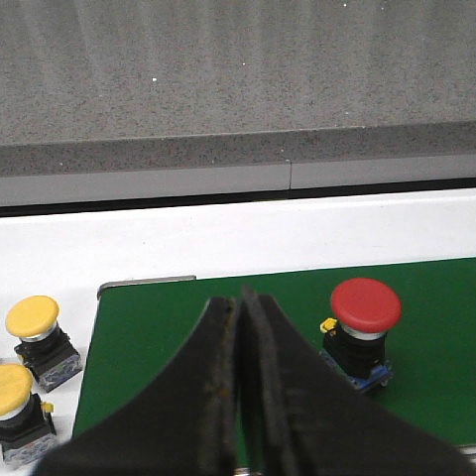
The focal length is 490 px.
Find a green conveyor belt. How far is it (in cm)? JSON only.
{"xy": [471, 342], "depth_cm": 34.1}
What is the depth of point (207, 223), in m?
0.559
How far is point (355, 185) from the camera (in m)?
0.590
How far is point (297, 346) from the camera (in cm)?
8.8
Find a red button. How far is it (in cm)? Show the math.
Location: (366, 304)
Opposite edges: (331, 305), (401, 305)
Size in the image = 401 − 331 = 70 px
True size ≈ 3.9 cm
Distance from the camera = focal length × true size / size in the image = 490 × 3.9 / 70 = 27.3 cm
